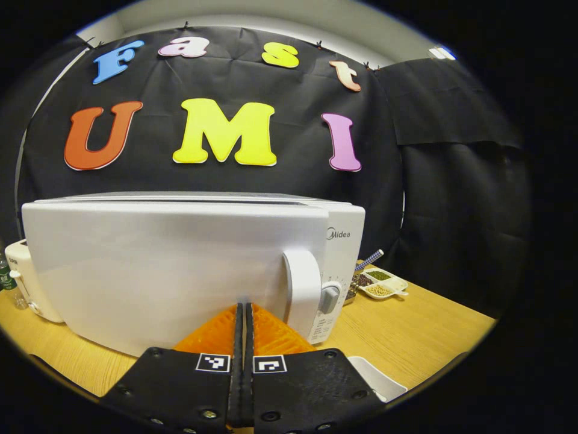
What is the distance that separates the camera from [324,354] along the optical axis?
67 mm

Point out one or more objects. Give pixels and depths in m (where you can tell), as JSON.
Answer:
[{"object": "cream toaster", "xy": [23, 279]}, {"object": "microwave oven", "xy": [207, 265], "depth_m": 0.128}, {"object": "white tray", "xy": [380, 283], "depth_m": 0.424}, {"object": "pale wood-grain worktop", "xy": [412, 328]}]

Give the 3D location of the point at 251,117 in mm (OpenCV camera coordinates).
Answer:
(-111, -384, 562)

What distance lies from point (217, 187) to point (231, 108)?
322mm

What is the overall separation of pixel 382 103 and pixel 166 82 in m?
1.036

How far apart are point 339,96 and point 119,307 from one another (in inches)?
40.39

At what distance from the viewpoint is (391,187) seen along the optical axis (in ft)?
2.667

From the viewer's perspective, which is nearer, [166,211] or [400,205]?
[166,211]

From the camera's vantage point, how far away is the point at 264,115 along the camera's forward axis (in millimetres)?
580

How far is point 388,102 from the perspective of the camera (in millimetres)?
807

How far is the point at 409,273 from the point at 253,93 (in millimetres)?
1108

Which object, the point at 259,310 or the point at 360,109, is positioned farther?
the point at 360,109

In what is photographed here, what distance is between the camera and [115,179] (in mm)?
388

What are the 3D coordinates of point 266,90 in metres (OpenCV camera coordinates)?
(-0.056, -0.544, 0.578)

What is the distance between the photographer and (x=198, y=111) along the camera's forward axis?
0.486 metres

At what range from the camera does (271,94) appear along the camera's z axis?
0.587 m

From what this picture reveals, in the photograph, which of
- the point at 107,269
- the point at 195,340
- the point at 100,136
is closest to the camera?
the point at 195,340

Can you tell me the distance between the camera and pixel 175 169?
478 mm
